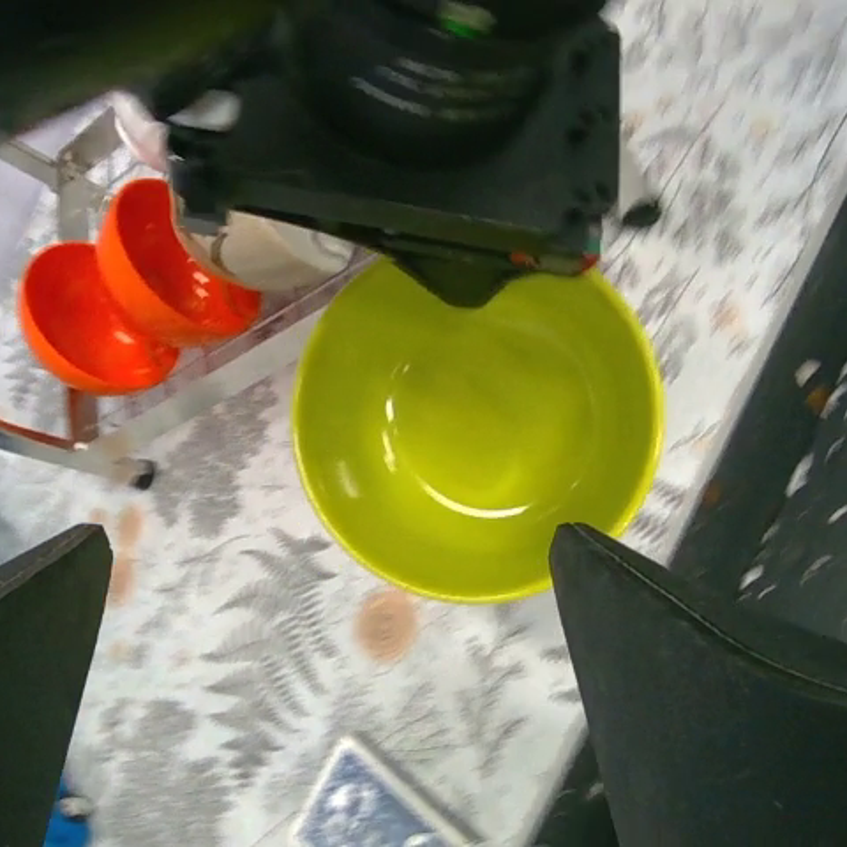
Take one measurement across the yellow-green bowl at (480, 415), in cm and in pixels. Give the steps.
Physical span ≈ 11.2 cm
Edges: (294, 425), (659, 443)
Apparent span = √((659 − 294)² + (443 − 425)²) = 365 px
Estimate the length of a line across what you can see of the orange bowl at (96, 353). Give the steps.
Physical span ≈ 10.5 cm
Edges: (32, 260), (137, 391)
Apparent span = √((137 − 32)² + (391 − 260)²) = 168 px
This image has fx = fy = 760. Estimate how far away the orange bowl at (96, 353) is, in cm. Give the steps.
Distance from the camera = focal length × physical span ÷ apparent span = 760 × 10.5 ÷ 168 = 47.5 cm
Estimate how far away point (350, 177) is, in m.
0.151
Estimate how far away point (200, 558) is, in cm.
51.5
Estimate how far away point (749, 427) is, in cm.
34.0
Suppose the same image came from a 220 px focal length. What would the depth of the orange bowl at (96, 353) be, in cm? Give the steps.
Distance from the camera = focal length × physical span ÷ apparent span = 220 × 10.5 ÷ 168 = 13.8 cm
